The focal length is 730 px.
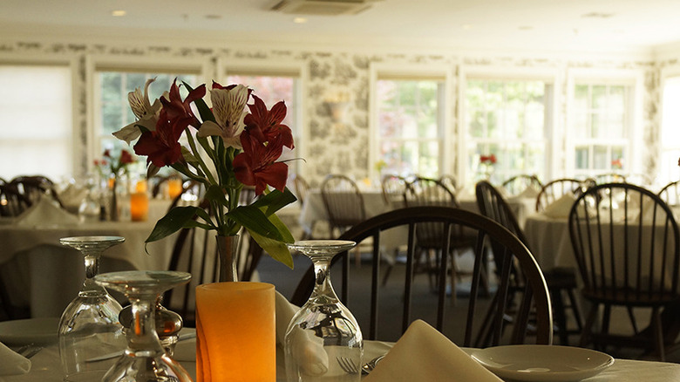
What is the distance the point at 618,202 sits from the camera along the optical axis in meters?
4.80

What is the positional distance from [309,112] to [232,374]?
801 cm

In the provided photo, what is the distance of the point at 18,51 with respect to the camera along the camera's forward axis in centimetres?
805

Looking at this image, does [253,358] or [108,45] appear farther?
[108,45]

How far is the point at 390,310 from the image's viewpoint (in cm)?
468

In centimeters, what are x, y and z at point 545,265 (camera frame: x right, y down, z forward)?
(101, 37, 358)

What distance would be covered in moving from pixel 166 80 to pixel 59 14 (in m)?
1.60

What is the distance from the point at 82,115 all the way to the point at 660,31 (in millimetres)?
6687

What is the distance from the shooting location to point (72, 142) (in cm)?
824

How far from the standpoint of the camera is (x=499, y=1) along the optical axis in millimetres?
6773

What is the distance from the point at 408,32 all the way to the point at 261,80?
6.00 feet

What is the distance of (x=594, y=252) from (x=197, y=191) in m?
3.26

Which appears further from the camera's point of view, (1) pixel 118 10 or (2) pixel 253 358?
(1) pixel 118 10

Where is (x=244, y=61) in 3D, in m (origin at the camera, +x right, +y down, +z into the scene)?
(-1.11, -1.51, 8.52)

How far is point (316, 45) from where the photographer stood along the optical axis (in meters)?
8.64

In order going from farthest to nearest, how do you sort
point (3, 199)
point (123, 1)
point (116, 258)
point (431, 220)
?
point (123, 1) > point (3, 199) > point (116, 258) > point (431, 220)

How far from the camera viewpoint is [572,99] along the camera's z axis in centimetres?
941

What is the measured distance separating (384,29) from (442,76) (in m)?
1.10

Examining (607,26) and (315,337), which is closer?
(315,337)

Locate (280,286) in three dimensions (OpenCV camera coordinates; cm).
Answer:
(-45, 73, 554)

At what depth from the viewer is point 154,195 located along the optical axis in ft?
19.7

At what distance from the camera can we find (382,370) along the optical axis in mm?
757

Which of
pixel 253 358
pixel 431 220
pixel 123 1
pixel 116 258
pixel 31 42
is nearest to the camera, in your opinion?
pixel 253 358
